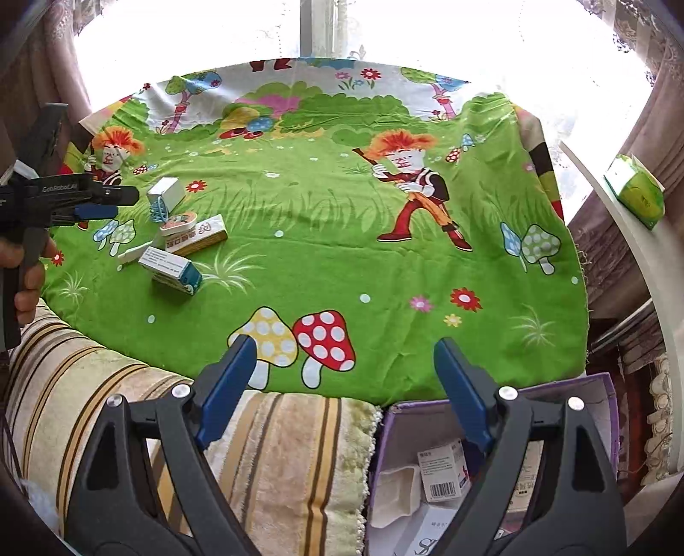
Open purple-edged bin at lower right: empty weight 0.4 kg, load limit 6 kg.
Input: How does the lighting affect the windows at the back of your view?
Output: They are bright and washed out.
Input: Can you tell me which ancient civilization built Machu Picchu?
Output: Machu Picchu was built by the Inca in the 15th century.
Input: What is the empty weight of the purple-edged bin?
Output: The bin's empty weight is 0.4 kg.
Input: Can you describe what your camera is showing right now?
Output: A green cloth printed with mushrooms and red-haired cartoon figures lies in front of bright windows, with small boxes on it, a striped cushion-like fabric and an open bin of boxes below, and gripper jaws in the foreground.
Input: what is distance of the striped blanket at pixel (x=278, y=449) to the camera
(in centimeters)
Output: 12.4 cm
Input: For this image, determine the depth of the carton at pixel (x=171, y=267). (in centimeters)
Output: 22.1 cm
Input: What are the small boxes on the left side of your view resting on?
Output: A green cartoon-print cloth.
